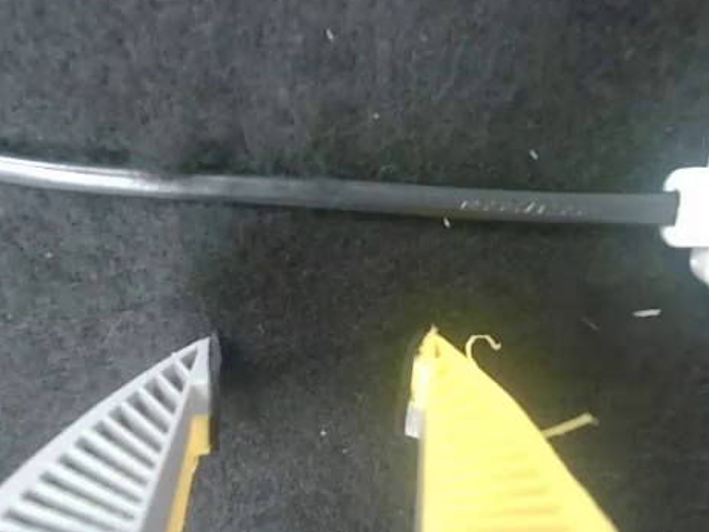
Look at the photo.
the spot at pixel [459, 440] or the spot at pixel [603, 420] nearer to camera

spot at pixel [459, 440]

Camera-to-spot at pixel [134, 34] range? Use mm. Roughly is fine.

102

The spot at pixel [459, 440] from the spot at pixel [134, 34], distance? Use mm. Roughly is fine.

75

Depth of the spot at pixel [494, 279] from the viewer? Use mm. Roughly is fine.

120

What distance is the spot at pixel [503, 185] from the camera at? Use mm. Roughly is fine.

115

Straight-line distance, the spot at pixel [603, 420] to the spot at pixel [57, 320]? Use mm. Roughly is fine.

98

